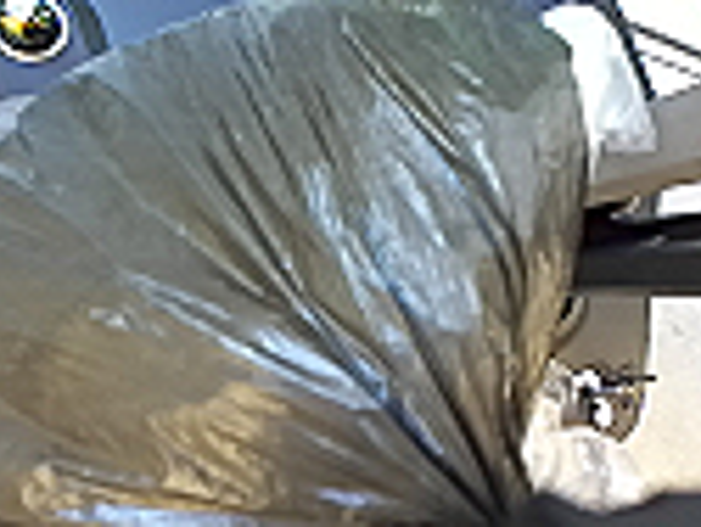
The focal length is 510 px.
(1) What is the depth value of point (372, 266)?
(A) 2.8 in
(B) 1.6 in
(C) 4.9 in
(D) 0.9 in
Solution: C
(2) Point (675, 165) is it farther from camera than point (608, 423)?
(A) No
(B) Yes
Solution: A
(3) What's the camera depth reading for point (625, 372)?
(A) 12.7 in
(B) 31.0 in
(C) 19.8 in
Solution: C
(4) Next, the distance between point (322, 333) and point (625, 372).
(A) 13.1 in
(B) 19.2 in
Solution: B
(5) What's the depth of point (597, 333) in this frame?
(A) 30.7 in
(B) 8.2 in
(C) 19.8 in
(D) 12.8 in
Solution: C
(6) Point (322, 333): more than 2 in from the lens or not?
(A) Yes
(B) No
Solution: A
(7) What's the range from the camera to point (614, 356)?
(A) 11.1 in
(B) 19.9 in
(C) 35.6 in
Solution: B
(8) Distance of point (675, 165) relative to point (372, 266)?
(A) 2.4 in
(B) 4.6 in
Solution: B
